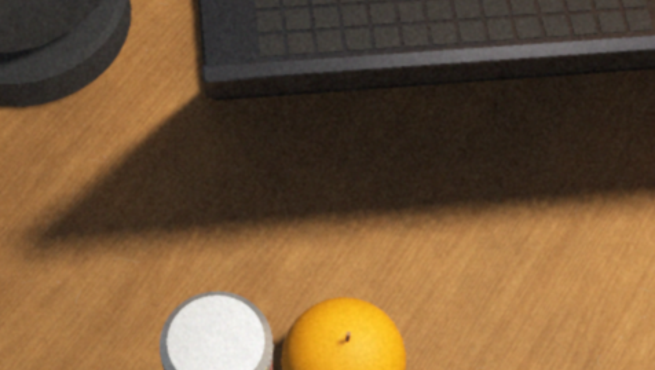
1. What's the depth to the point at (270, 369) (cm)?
55 cm
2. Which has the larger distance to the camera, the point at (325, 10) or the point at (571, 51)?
the point at (325, 10)
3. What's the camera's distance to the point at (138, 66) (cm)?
76 cm
